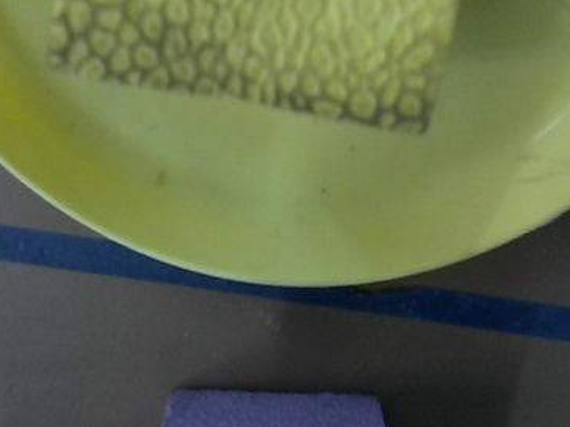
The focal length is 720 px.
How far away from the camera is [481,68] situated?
169 mm

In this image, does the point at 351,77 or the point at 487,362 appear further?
the point at 487,362

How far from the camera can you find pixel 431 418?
204 mm

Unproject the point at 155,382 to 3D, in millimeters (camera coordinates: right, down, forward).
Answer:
(-36, 47, 198)

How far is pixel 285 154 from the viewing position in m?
0.174

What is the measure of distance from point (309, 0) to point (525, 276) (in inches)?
4.48

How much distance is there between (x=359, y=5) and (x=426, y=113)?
19 mm

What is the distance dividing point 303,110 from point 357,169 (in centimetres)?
6.7

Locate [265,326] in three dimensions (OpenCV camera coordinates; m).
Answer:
(-0.005, 0.030, 0.193)

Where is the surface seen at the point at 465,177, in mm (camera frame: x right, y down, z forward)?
(43, -8, 173)

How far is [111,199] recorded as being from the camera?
0.539 feet

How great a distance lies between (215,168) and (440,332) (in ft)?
0.248

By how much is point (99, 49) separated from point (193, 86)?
15 mm

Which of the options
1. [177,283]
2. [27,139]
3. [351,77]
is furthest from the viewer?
[177,283]

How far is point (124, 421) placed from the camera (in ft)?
0.661

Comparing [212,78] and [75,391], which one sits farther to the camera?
[75,391]

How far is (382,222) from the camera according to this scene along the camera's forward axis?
6.85 inches

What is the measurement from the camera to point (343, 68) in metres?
0.108

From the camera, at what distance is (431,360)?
0.198 m

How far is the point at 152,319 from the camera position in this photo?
19.1cm

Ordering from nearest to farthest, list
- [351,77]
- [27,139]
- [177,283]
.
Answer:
[351,77], [27,139], [177,283]

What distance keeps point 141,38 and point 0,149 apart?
6.3 cm

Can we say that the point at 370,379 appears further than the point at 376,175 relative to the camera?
Yes
